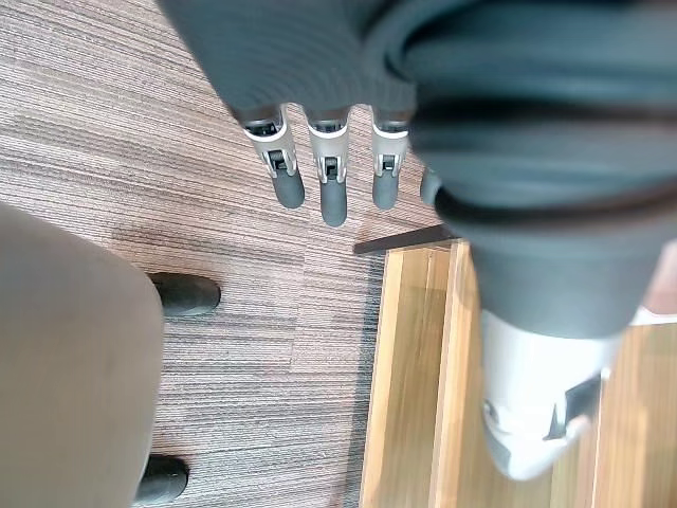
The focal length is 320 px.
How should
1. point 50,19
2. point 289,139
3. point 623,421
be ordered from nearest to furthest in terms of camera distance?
point 289,139 → point 623,421 → point 50,19

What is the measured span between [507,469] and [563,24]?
13.8 centimetres

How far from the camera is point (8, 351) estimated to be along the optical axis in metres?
0.122

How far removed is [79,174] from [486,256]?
1.889 ft

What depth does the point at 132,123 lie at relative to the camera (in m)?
0.481

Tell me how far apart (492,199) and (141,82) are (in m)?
0.607

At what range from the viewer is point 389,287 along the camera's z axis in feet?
1.810

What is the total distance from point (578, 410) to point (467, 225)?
0.067 meters

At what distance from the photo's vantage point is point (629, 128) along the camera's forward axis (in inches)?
1.72

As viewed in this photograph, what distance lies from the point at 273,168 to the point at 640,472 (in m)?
0.349

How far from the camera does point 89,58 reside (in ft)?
1.505

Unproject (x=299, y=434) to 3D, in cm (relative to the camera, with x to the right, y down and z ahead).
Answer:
(-8.5, 31.1, 57.8)

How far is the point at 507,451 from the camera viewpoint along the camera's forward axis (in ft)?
0.363

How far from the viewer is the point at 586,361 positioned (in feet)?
0.236

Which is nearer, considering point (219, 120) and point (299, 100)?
point (299, 100)

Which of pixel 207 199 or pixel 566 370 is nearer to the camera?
pixel 566 370

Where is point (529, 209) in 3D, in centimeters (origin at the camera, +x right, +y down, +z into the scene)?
(3.2, -0.9, 5.6)

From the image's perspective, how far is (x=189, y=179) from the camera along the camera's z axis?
20.14 inches

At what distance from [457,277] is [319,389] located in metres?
0.352

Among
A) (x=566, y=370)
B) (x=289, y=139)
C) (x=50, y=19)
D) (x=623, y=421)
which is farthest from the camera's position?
(x=50, y=19)

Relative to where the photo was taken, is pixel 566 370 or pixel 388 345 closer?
pixel 566 370

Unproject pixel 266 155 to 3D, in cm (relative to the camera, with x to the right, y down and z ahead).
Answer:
(-3.7, -4.9, 14.6)

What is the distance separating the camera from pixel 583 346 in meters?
0.066
